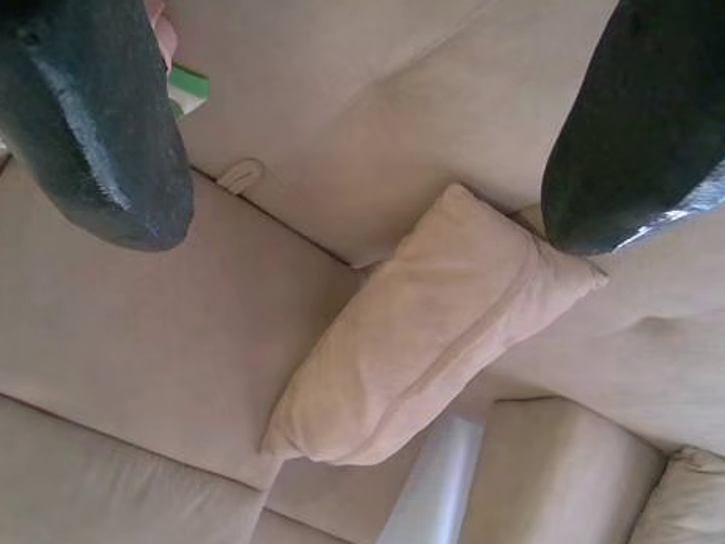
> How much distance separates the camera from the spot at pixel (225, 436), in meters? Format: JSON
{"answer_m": 0.953}
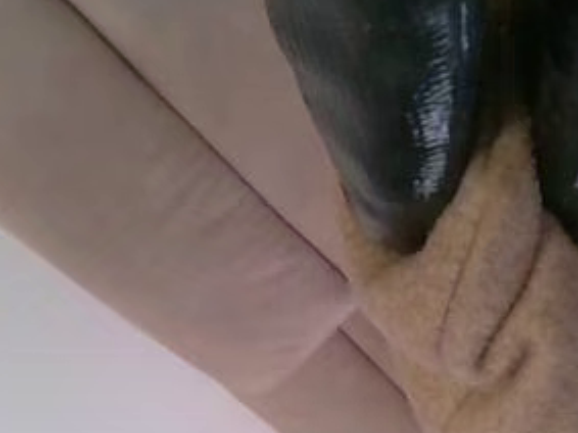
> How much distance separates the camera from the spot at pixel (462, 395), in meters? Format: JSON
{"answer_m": 0.089}
